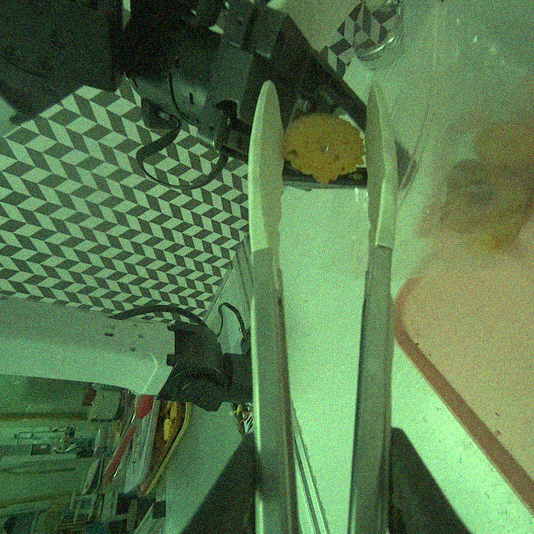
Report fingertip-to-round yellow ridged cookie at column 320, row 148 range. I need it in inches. 5.3 inches
